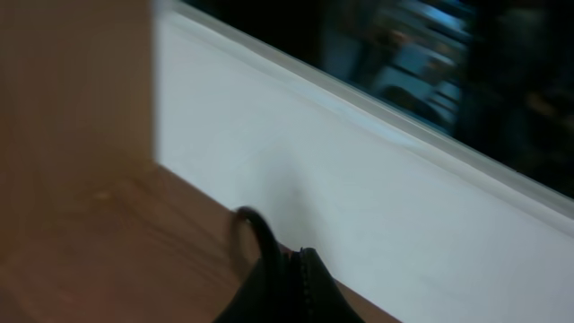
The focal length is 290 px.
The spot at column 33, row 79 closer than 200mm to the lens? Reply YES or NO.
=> NO
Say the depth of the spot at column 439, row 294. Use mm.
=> 522mm
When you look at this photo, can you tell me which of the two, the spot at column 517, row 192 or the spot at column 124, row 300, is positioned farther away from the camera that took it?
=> the spot at column 124, row 300
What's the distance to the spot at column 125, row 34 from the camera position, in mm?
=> 486mm
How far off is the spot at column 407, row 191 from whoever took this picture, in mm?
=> 450mm
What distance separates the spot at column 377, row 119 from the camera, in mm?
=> 422mm
